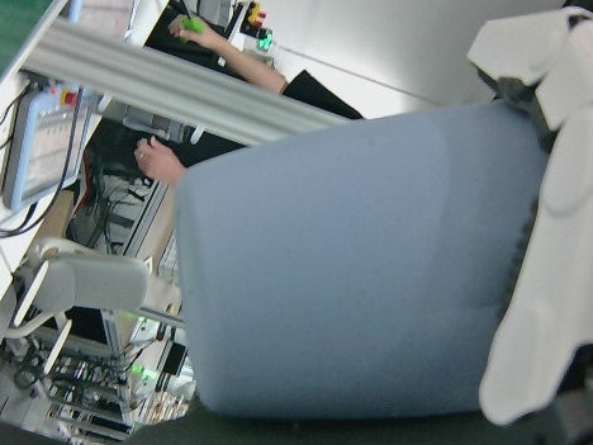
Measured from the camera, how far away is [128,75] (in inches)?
23.27

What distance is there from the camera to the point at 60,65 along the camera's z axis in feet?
1.975

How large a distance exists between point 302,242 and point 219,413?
5.4 cm

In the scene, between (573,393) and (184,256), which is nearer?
(573,393)

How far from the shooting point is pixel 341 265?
16.1cm

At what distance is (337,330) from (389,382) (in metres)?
0.021

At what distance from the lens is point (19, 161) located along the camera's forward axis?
926 millimetres

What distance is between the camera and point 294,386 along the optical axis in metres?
0.167

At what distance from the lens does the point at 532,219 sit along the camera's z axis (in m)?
0.155

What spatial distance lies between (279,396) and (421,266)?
55 millimetres

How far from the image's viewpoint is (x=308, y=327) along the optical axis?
16.3 cm

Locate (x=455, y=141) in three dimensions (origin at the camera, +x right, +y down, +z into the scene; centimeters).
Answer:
(4.6, -2.3, 16.9)

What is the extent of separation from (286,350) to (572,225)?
0.301 feet

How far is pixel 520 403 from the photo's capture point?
9.3cm

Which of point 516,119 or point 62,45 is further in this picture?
point 62,45

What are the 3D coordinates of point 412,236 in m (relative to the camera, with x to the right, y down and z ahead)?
(0.032, 0.004, 0.160)

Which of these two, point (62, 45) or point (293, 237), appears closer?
point (293, 237)

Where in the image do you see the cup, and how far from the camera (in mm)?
[401, 288], 159 mm
